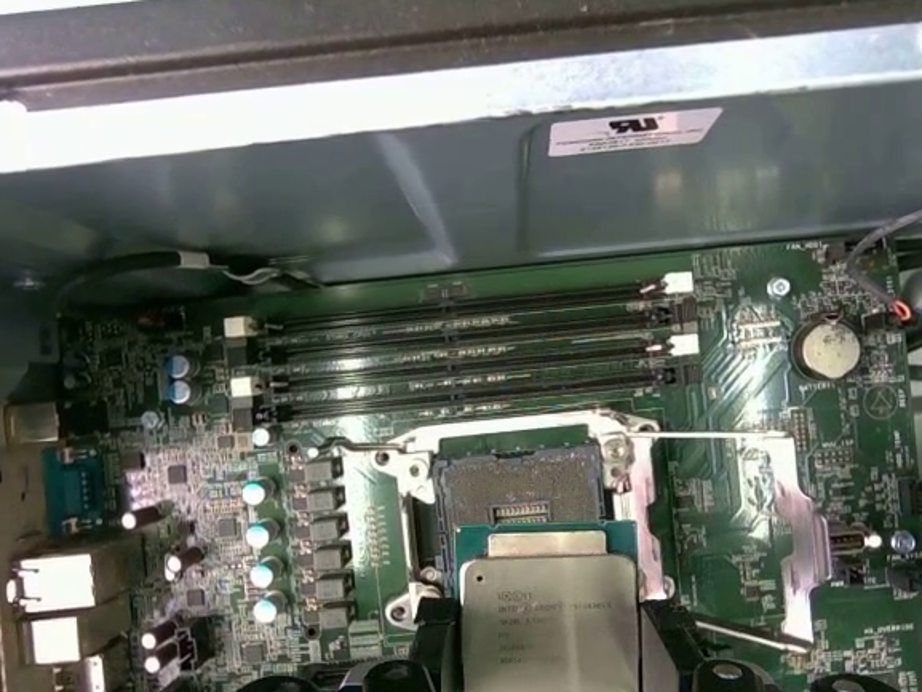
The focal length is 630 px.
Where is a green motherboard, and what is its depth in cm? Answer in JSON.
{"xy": [232, 416], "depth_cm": 21.0}
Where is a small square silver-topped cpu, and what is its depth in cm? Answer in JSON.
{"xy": [548, 624], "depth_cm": 14.9}
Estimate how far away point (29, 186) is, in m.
0.12
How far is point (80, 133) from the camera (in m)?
0.08
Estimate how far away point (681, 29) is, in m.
0.08
